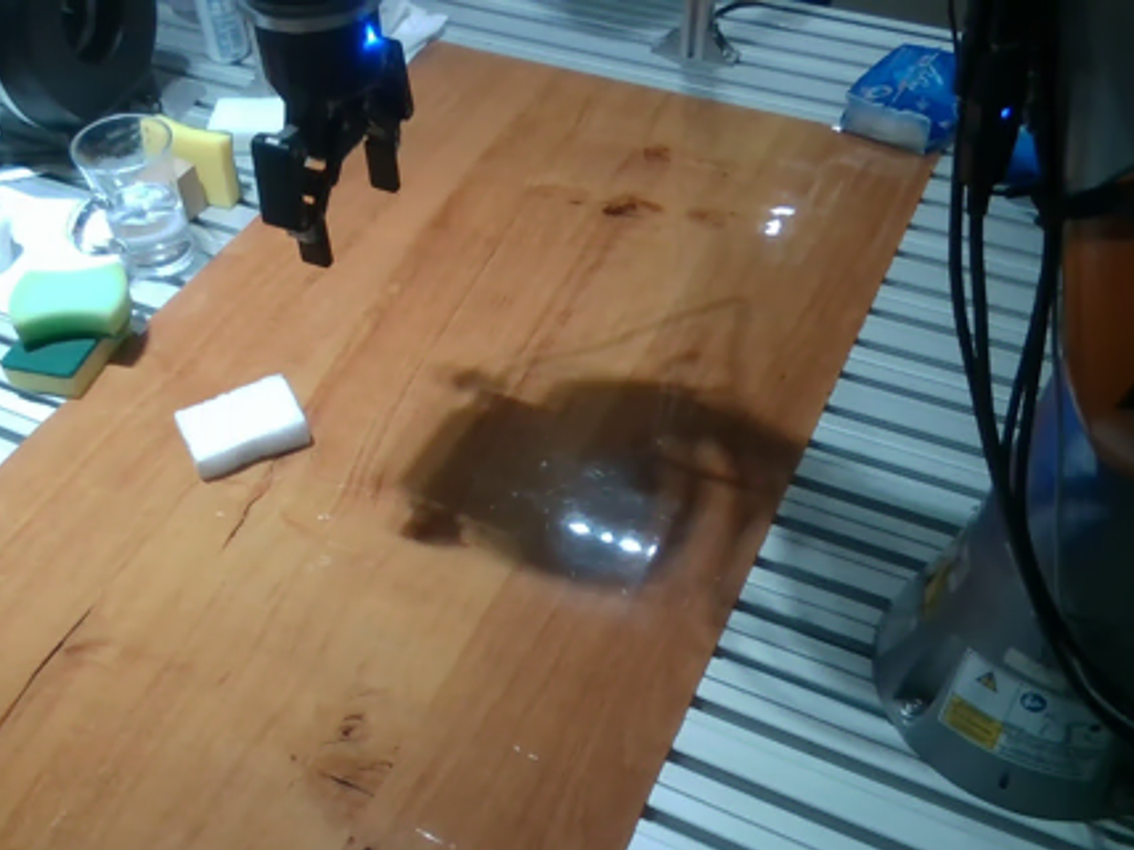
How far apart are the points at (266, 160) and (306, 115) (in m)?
0.037
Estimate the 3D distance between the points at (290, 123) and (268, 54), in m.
0.044
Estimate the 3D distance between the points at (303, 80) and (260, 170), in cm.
6.0
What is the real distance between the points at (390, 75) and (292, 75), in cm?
10.1
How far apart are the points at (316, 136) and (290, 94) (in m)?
0.030
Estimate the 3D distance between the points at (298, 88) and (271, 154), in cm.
4.2
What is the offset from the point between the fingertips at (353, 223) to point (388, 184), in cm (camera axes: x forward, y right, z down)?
1.9, 2.2, -3.2
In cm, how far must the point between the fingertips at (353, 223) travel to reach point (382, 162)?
4.8
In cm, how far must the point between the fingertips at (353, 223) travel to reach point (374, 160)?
4.9
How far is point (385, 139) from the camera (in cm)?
82.6
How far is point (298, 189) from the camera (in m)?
0.741
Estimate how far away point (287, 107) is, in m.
0.736
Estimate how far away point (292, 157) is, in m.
0.726
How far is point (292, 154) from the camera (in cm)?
72.5
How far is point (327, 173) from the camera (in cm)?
76.0
